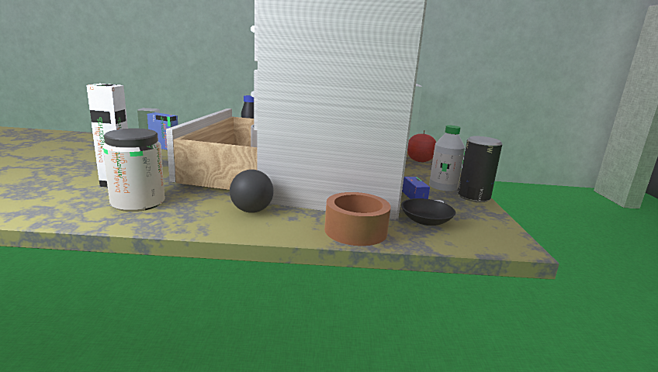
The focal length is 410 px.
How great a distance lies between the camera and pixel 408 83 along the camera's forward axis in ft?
2.054

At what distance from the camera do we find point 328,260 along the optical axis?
1.947 ft

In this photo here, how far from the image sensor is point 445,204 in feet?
2.369

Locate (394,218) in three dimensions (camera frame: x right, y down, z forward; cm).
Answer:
(11.3, 5.7, 70.1)

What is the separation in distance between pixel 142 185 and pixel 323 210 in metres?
0.301

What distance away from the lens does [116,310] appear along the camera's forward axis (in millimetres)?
1549

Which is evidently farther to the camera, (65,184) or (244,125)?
(244,125)

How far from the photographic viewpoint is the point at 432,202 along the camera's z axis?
736 mm

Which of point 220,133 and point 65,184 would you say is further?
point 220,133

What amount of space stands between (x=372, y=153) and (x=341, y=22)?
0.682 feet

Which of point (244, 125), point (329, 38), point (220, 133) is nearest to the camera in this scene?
point (329, 38)

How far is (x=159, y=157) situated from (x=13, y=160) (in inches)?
17.67

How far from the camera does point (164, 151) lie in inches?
39.80

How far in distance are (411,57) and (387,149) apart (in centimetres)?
14.7

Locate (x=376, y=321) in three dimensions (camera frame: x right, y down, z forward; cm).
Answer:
(18.7, 53.0, 158.7)

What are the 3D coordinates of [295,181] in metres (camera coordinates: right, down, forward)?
(-0.059, -0.007, 0.711)

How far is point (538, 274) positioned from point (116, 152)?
0.664m

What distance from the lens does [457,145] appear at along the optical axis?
836mm

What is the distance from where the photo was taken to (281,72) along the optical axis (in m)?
0.654

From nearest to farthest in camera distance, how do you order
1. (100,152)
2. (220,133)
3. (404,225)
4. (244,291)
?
(404,225)
(100,152)
(220,133)
(244,291)

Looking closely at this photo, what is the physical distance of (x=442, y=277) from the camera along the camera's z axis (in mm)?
1923

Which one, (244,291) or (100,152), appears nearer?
(100,152)

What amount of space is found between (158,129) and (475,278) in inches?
61.65
